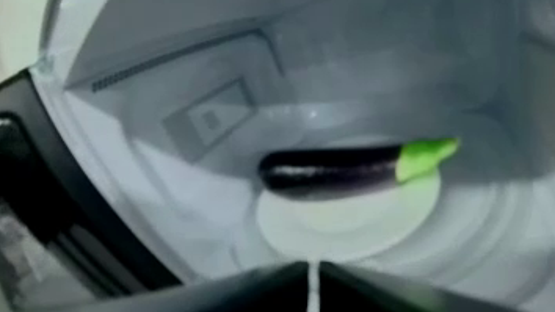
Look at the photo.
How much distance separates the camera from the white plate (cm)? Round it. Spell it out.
sixteen centimetres
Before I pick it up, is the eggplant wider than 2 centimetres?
yes
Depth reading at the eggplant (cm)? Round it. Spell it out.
eighteen centimetres
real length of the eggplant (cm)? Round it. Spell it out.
fourteen centimetres
